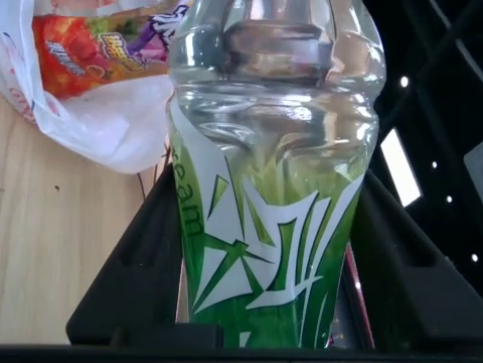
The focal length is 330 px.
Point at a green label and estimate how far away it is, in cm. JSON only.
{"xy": [267, 228], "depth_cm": 8.9}
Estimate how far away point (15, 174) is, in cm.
21.3
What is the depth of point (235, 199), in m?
0.088
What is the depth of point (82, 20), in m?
0.248
